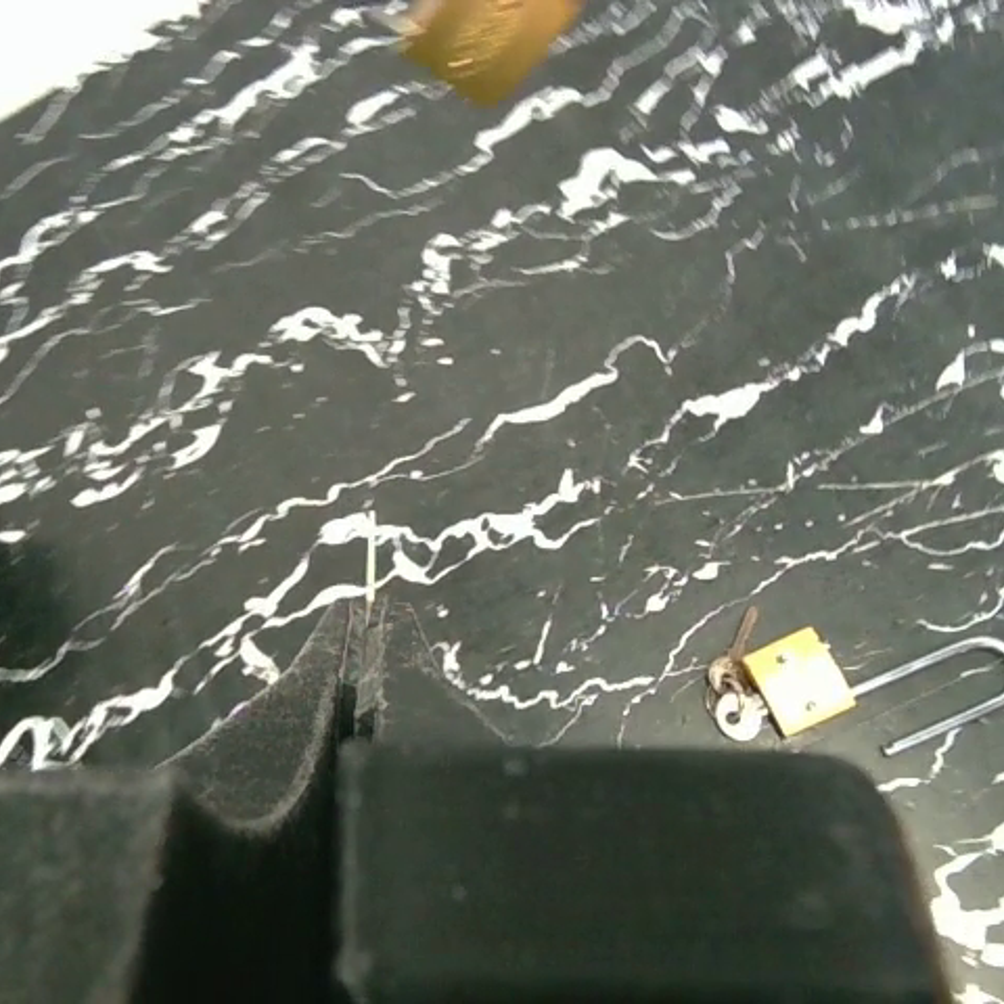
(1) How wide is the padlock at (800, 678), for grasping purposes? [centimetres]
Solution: 2.7 cm.
